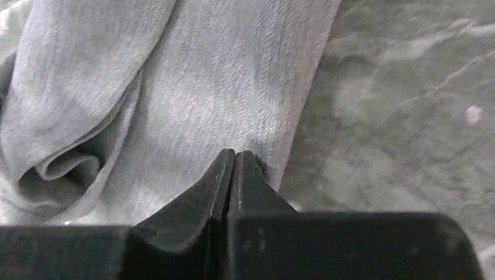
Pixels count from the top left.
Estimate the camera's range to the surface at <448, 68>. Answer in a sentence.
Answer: As far as I can tell, the surface at <448, 68> is 0.113 meters from the camera.
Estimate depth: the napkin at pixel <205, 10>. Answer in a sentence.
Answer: As far as I can tell, the napkin at pixel <205, 10> is 0.155 meters from the camera.
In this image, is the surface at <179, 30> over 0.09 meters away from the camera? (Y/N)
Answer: Y.
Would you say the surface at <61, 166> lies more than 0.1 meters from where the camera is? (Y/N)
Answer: Y.
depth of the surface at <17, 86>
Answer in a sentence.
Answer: The depth at the surface at <17, 86> is 0.197 meters.
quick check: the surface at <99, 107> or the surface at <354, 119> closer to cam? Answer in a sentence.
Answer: When the surface at <99, 107> and the surface at <354, 119> are compared by distance to the camera, the closer is the surface at <354, 119>.
